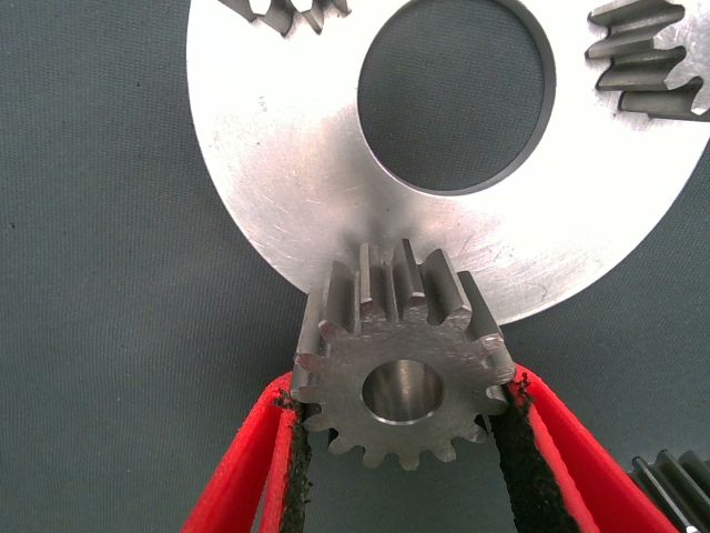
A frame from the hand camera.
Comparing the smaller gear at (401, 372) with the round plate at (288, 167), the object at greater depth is the round plate.
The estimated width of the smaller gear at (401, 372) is 4 cm.
